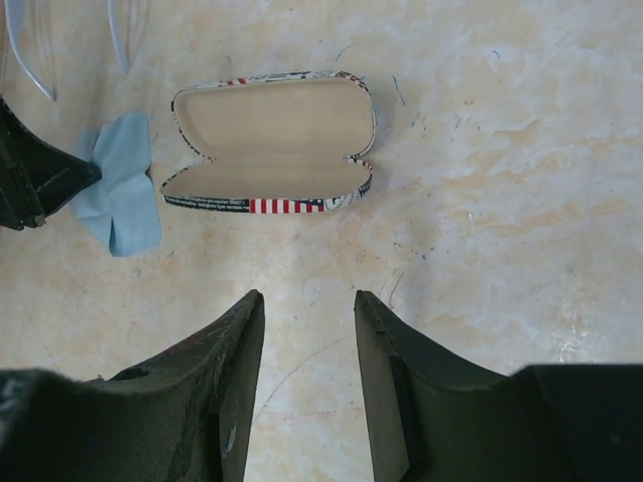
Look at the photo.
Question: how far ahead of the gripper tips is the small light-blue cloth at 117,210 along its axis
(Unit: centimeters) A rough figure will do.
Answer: 18 cm

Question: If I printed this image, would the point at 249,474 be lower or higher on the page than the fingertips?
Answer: lower

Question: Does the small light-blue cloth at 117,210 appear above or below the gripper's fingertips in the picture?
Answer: above

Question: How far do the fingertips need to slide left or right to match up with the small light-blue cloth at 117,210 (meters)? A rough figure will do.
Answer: left 0.19 m

